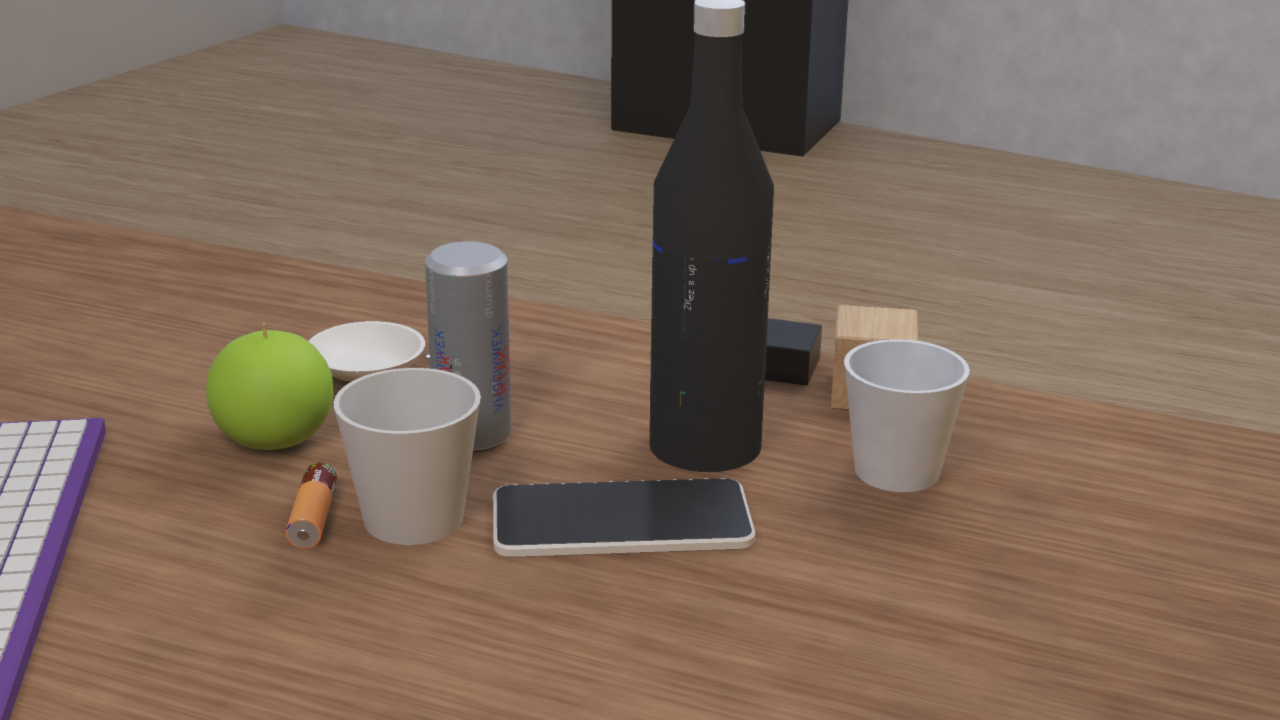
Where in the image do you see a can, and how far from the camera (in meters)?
(472, 329), 1.068 meters

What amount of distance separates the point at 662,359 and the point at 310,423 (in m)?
0.235

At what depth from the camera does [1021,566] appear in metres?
0.991

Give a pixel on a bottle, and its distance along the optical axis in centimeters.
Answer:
[711,265], 102.8 centimeters

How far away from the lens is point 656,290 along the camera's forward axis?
1060mm

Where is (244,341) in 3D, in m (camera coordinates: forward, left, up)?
(1.088, 0.259, 0.012)

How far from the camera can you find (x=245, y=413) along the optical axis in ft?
3.505

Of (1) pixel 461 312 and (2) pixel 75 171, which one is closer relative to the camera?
(1) pixel 461 312

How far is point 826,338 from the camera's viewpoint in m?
3.019

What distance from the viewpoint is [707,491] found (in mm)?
1051

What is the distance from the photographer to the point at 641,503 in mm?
1036

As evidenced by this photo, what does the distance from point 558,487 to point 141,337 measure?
0.407 metres

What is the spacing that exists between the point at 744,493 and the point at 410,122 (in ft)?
10.641

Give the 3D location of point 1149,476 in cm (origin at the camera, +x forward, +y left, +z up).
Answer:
(109.2, -33.6, -7.7)

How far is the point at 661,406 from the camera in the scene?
108.7 cm

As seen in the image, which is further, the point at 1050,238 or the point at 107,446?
the point at 1050,238

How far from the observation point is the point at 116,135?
404.7 centimetres

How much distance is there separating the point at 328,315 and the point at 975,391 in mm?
505
